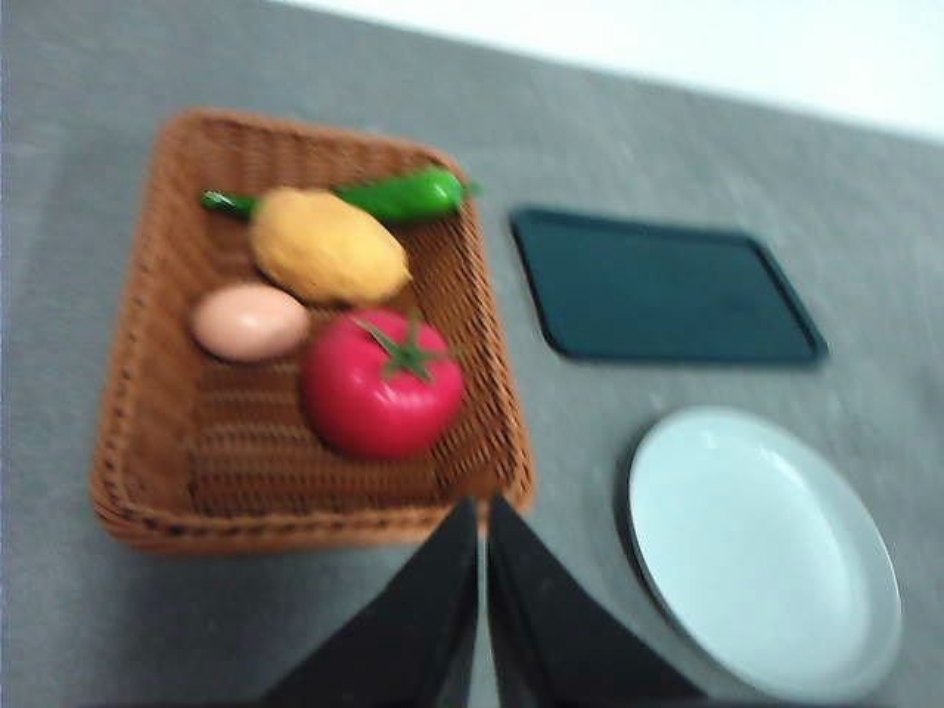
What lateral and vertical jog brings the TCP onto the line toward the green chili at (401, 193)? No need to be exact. left 2 in, up 1 in
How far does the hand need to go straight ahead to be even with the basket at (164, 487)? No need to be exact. 7 in
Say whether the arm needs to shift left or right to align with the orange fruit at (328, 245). left
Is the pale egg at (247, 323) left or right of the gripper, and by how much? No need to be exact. left 5 in
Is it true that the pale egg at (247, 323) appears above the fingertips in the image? yes
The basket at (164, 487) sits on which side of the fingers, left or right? left
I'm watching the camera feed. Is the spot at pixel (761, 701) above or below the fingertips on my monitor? below
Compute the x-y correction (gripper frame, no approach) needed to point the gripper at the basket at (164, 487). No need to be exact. left 6 in, down 4 in
